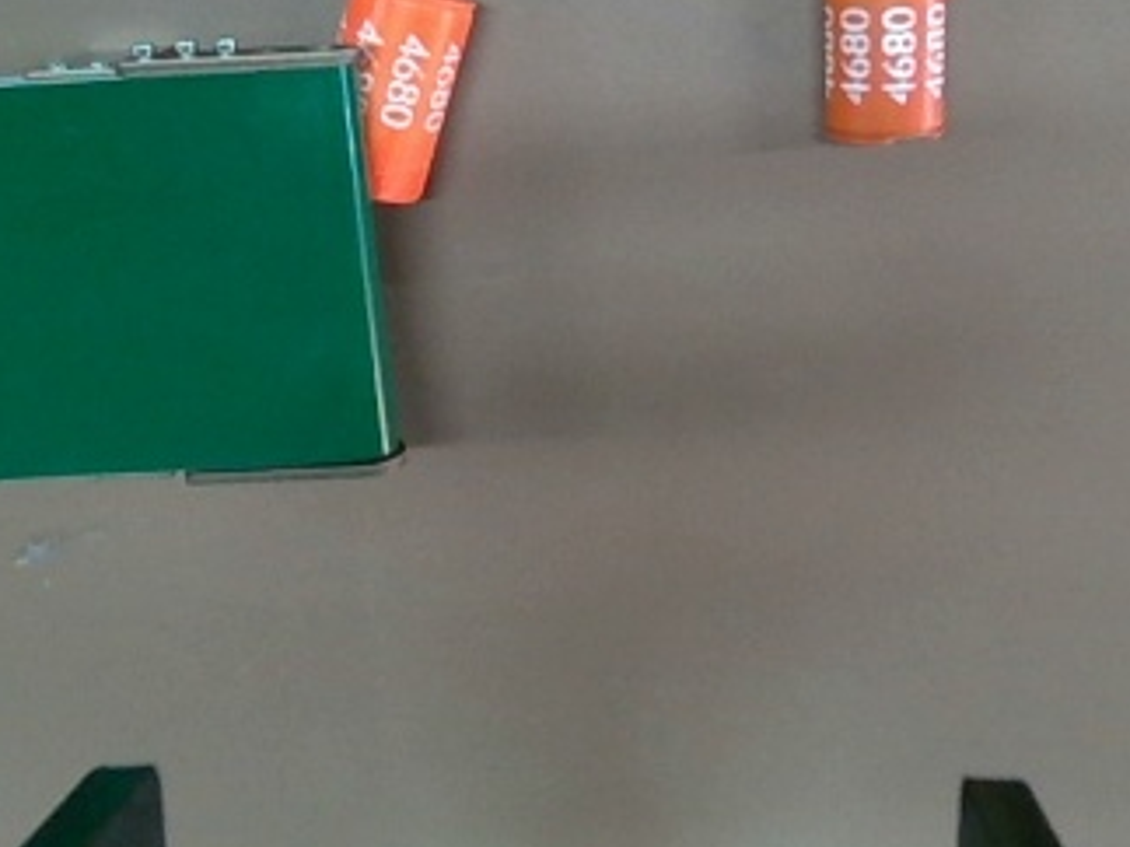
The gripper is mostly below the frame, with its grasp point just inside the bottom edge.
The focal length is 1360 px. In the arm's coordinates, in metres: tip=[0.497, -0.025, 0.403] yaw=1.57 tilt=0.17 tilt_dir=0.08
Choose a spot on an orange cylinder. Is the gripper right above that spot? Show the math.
Orange cylinder: at (883, 33)
Spot straight below the gripper: (610, 182)
Gap right in the image ≈ 0.102 m
Gap up in the image ≈ 0.061 m
Image right, in the arm's axes = (cos(yaw), sin(yaw)) = (cos(1.57), sin(1.57)) = (0.001, 1.000)
Image up, in the arm's axes = (-sin(yaw), cos(yaw)) = (-1.000, 0.001)
Move = gap right × image right + gap up × image up = 0.102 × (0.001, 1.000) + 0.061 × (-1.000, 0.001) = (-0.061, 0.102) m
New position = tip + move = (0.497, -0.025) + (-0.061, 0.102) = (0.436, 0.077) m
Length of the move = √((-0.061)² + 0.102²) = 0.119 m
Lined up (within 0.02 m)? 0.119 ≥ 0.02, so no
